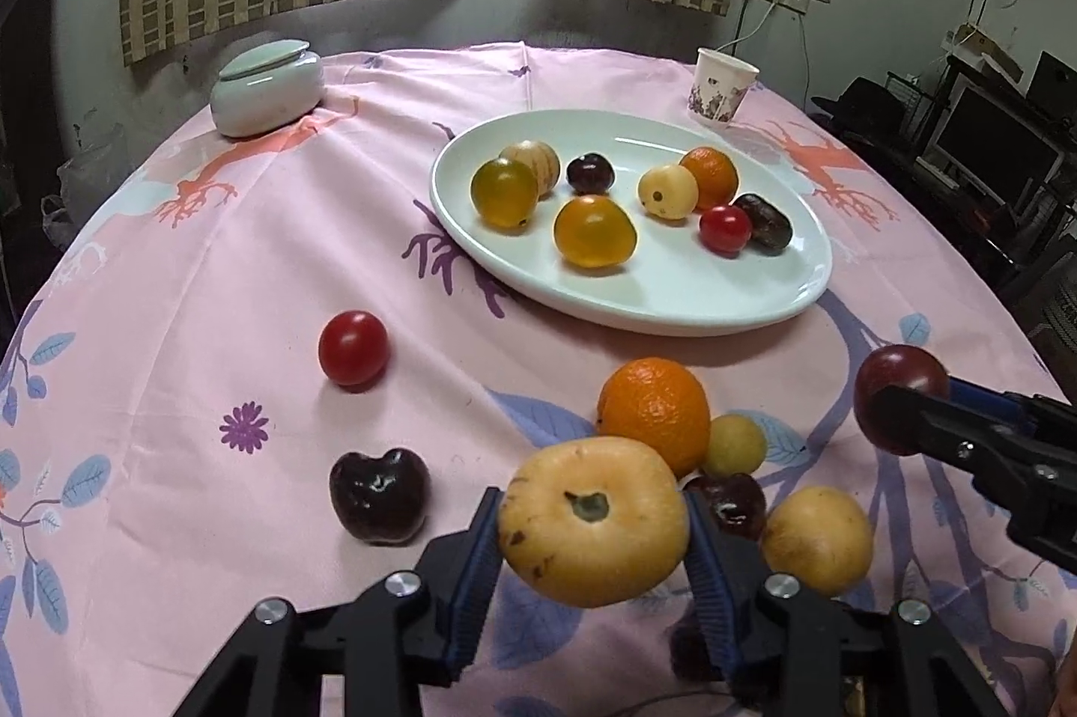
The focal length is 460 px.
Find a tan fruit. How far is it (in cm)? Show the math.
Pixel: (592, 518)
Opposite edges: (499, 545), (682, 499)
Size in pixels = √((682 − 499)² + (545 − 499)²) = 189 px
Real size ≈ 4.4 cm
Distance = focal length × real size ÷ size in pixels = 460 × 4.4 ÷ 189 = 10.7 cm
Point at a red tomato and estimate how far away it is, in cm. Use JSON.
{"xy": [356, 346], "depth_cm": 17.2}
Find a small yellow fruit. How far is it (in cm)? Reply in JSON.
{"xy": [734, 440], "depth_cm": 17.1}
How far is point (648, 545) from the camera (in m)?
0.097
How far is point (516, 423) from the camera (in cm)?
18.3
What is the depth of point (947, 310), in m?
0.299
